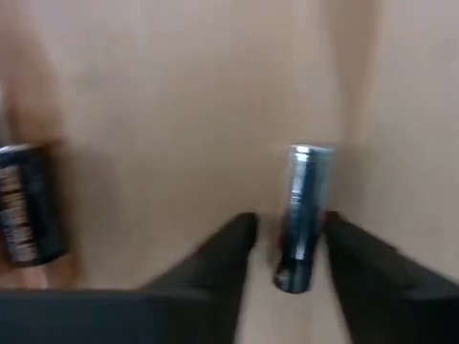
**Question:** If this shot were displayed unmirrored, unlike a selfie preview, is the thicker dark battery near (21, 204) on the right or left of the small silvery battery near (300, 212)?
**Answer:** left

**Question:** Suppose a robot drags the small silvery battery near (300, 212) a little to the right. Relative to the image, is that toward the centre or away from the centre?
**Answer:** away from the centre

